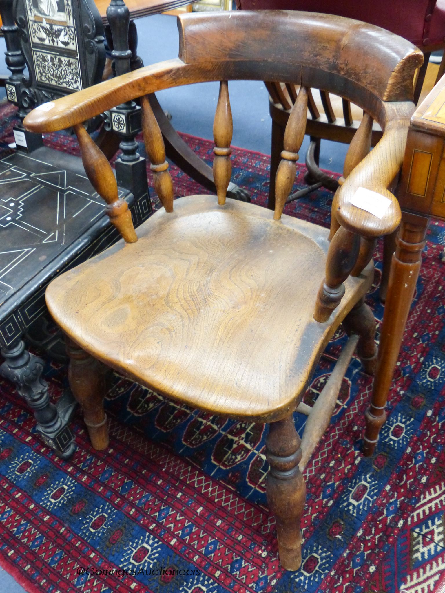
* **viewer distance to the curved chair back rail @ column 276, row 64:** 1.29 m
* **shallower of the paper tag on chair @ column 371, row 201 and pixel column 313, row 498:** The paper tag on chair @ column 371, row 201
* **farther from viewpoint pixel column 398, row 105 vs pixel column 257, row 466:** Pixel column 257, row 466
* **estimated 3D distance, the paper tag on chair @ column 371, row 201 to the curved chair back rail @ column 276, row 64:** 0.45 m
